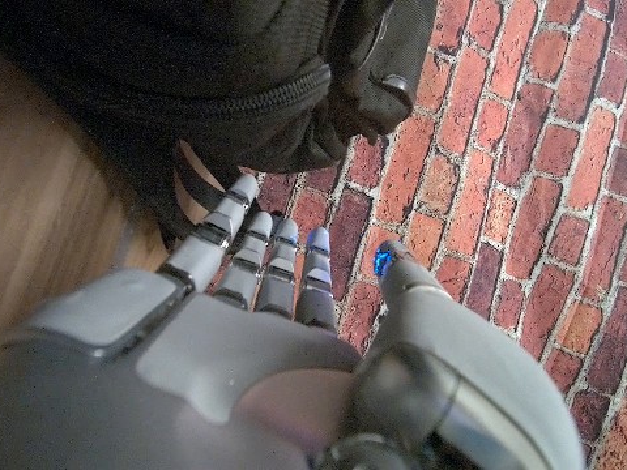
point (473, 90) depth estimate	0.546 m.
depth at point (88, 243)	0.181 m.
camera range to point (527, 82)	0.568 m.
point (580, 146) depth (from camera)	0.564 m.
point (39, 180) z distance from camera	0.135 m.
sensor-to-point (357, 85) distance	0.180 m.
